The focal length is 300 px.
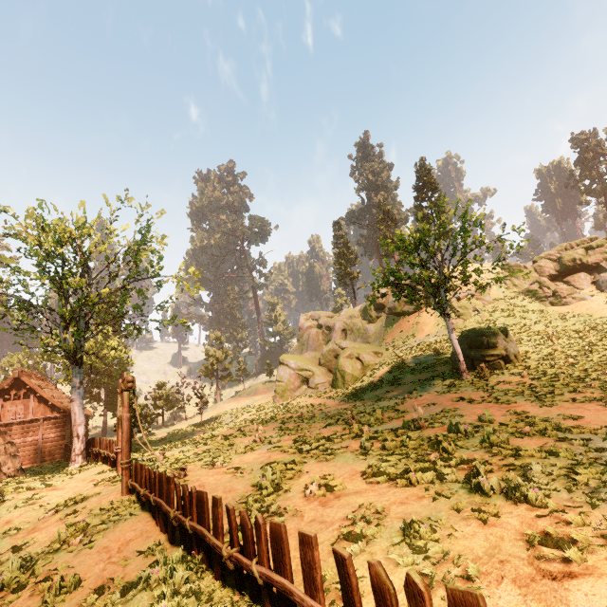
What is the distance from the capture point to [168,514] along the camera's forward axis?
6.79 meters

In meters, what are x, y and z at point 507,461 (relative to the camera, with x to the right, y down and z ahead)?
(4.74, 3.66, 7.04)

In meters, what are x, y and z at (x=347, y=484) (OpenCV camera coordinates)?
(1.12, 4.60, 7.73)

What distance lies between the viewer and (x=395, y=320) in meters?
37.2

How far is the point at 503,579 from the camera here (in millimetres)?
3840

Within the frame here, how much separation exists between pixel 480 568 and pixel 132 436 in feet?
64.9

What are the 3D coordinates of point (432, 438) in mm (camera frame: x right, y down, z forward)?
(4029, 4237, 9516)

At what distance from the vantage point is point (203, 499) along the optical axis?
5.70 meters

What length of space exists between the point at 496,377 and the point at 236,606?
1631 centimetres

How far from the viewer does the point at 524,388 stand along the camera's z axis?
13.9 metres

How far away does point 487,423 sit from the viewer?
33.9 feet

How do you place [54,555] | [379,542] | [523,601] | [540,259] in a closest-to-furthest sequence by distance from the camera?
[523,601]
[379,542]
[54,555]
[540,259]

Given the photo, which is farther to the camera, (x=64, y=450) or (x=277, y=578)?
(x=64, y=450)

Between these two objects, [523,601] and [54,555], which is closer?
[523,601]

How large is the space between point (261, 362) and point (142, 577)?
72.9m

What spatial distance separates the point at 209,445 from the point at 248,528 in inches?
498

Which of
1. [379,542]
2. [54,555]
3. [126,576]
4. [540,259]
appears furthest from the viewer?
[540,259]

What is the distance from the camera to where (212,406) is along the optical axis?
155ft

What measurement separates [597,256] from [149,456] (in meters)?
39.1

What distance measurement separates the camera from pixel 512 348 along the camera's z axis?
58.6ft

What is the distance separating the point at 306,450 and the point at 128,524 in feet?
18.0

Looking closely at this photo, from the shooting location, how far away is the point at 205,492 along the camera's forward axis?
5.74 meters
